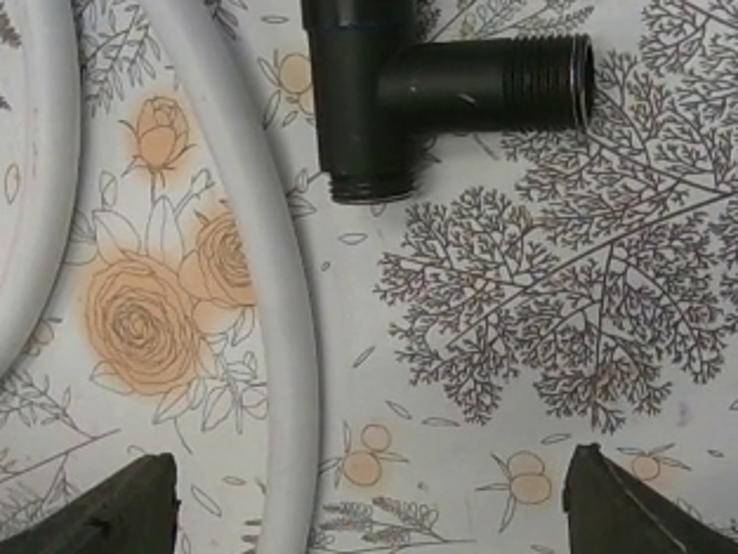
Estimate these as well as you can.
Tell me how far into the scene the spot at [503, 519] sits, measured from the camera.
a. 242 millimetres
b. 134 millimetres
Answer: a. 242 millimetres
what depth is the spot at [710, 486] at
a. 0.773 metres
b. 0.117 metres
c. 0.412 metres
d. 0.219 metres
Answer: d. 0.219 metres
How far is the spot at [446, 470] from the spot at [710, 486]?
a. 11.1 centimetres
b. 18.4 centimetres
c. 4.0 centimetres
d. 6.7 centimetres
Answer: d. 6.7 centimetres
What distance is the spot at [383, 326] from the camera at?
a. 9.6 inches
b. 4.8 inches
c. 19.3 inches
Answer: a. 9.6 inches
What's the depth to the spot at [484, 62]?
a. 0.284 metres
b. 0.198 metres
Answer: b. 0.198 metres
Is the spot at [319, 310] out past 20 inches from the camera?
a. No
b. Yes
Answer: a. No
